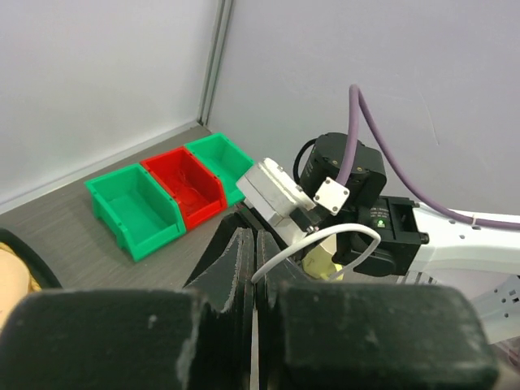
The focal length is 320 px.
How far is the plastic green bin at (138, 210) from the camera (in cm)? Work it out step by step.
Real span ≈ 18.5 cm
Edge pixels: (108, 174), (164, 245)
Apparent span = √((164 − 108)² + (245 − 174)²) = 90 px
Depth = focal length × real span ÷ apparent span = 320 × 18.5 ÷ 90 = 65.8 cm
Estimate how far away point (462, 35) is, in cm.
55.1
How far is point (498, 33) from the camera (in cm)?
52.3
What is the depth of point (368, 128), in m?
0.724
